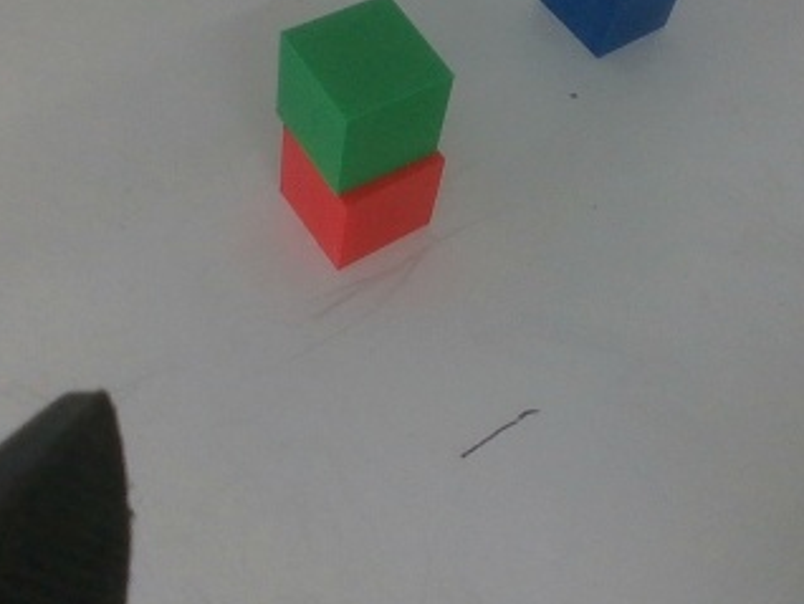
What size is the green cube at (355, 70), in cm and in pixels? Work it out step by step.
True span ≈ 6.9 cm
Edges: (331, 13), (396, 167)
Span in the image = sqrt((396 - 331)^2 + (167 - 13)^2) = 167 px
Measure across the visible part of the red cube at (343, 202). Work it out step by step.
True span ≈ 6.7 cm
Edges: (285, 194), (430, 216)
Span in the image = sqrt((430 - 285)^2 + (216 - 194)^2) = 147 px
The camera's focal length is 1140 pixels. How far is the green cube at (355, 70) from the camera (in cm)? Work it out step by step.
Distance = focal length * true span / span in the image = 1140 * 6.9 / 167 = 47.1 cm
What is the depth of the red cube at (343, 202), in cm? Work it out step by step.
Distance = focal length * true span / span in the image = 1140 * 6.7 / 147 = 52.0 cm
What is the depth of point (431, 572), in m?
0.445
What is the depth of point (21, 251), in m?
0.509
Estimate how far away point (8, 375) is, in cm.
47.3
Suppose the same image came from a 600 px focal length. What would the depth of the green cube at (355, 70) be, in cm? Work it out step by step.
Distance = focal length * true span / span in the image = 600 * 6.9 / 167 = 24.8 cm
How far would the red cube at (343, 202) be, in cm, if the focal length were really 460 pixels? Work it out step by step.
Distance = focal length * true span / span in the image = 460 * 6.7 / 147 = 21.0 cm
